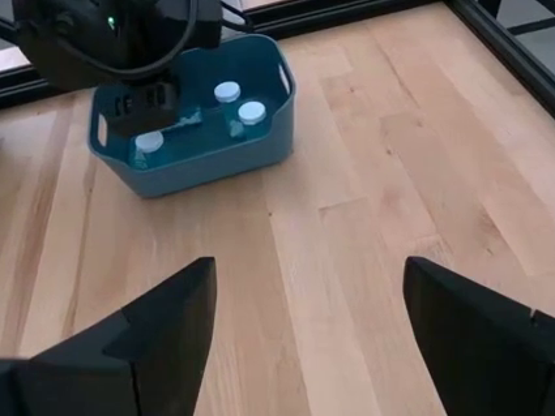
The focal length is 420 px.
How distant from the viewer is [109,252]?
0.41m

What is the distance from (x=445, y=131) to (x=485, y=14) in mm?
198

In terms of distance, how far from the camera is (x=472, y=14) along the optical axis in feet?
1.74

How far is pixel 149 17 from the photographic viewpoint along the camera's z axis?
0.31 meters

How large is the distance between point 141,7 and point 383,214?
26.2 centimetres

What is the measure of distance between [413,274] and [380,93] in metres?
0.42

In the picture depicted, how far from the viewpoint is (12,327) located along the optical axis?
0.37 metres

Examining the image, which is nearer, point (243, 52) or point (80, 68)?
point (80, 68)

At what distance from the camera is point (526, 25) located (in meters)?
1.91

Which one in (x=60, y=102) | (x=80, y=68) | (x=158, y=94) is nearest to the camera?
(x=80, y=68)

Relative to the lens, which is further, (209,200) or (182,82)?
(182,82)

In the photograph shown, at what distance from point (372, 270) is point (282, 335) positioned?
0.09 metres

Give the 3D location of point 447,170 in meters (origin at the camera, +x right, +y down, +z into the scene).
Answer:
(0.162, -0.036, 0.406)

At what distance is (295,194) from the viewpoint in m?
0.41

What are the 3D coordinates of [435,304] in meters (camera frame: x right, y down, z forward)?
(0.033, 0.020, 0.090)

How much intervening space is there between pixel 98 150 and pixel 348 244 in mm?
248

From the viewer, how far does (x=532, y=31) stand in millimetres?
1872

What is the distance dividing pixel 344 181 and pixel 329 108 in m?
0.11

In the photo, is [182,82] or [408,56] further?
[408,56]

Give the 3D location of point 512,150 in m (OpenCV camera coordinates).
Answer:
(0.226, -0.055, 0.408)

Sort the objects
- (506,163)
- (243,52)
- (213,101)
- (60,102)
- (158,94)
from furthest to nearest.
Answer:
(60,102), (213,101), (243,52), (506,163), (158,94)

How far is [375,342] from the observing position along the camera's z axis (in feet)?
1.04

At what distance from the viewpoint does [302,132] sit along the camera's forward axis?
1.542ft
